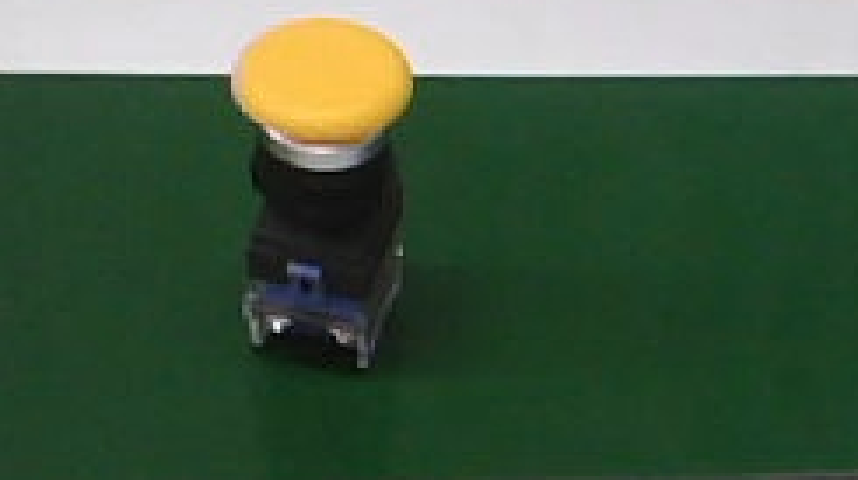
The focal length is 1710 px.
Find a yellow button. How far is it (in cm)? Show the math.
Location: (316, 78)
Edges: (232, 80), (411, 80)
Apparent span = 411 - 232 = 179 px
Actual span: about 3.7 cm
Depth = focal length * actual span / apparent span = 1710 * 3.7 / 179 = 35.3 cm
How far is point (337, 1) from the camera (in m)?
0.616
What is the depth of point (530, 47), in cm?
60.9
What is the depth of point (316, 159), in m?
0.362
